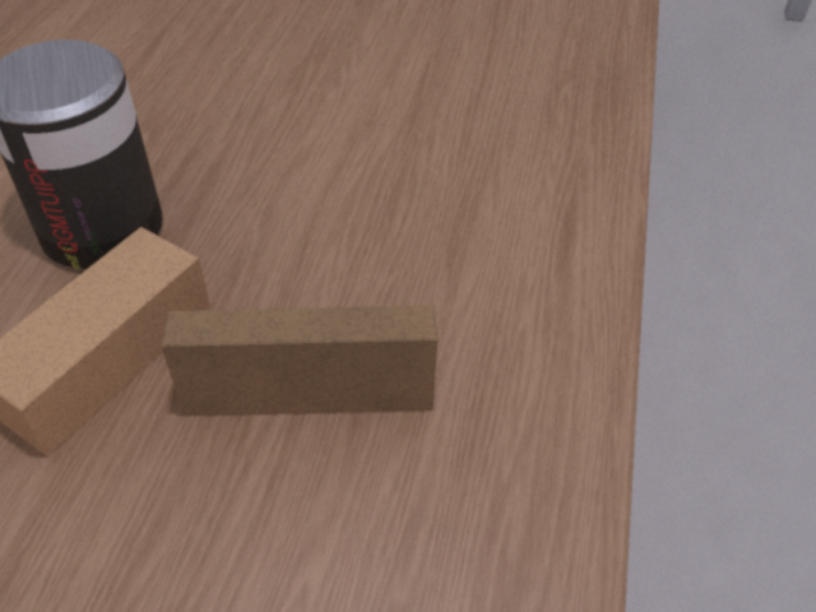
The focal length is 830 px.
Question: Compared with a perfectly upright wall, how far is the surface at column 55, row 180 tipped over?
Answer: approx. 0 degrees

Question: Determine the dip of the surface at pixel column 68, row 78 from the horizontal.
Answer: approx. 0 degrees

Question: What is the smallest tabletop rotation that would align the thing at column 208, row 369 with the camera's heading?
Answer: approx. 86 degrees

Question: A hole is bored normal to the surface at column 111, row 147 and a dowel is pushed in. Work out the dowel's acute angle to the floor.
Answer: approx. 0 degrees

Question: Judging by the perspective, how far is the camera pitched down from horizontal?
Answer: approx. 48 degrees

